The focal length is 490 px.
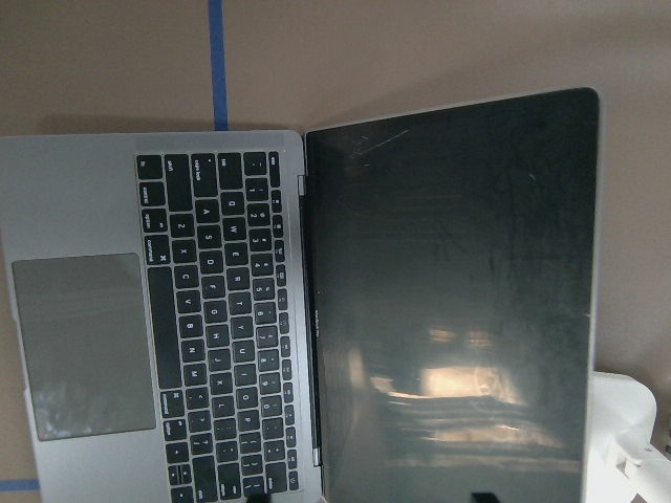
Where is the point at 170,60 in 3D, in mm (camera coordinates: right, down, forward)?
(-123, -144, 361)

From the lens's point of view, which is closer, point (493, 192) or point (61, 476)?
point (493, 192)

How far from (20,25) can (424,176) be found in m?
0.313

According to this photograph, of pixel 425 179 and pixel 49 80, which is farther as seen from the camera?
pixel 49 80

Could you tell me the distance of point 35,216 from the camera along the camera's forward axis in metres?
0.361

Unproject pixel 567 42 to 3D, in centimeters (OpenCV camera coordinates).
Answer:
(18.0, -16.4, 37.6)

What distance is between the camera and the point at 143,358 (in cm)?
38.0

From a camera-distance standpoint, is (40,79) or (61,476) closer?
(40,79)

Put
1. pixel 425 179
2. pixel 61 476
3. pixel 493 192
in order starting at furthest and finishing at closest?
pixel 61 476 → pixel 425 179 → pixel 493 192

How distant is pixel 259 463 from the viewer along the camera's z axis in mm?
396

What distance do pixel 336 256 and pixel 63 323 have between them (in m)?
0.216

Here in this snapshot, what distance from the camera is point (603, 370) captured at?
411 mm

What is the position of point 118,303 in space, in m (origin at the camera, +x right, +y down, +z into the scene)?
(-0.166, 0.038, 0.373)

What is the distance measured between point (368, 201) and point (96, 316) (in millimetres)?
226

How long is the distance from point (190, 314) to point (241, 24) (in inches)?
8.78

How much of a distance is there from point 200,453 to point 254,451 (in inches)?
1.68

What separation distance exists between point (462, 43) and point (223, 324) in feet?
0.934

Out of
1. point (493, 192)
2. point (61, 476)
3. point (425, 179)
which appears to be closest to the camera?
point (493, 192)

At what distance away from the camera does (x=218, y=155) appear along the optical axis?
363mm

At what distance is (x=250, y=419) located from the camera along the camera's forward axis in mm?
391

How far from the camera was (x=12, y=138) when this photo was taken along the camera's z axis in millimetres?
357

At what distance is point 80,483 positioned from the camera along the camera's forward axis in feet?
1.281

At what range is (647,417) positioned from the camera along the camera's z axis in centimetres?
40.5
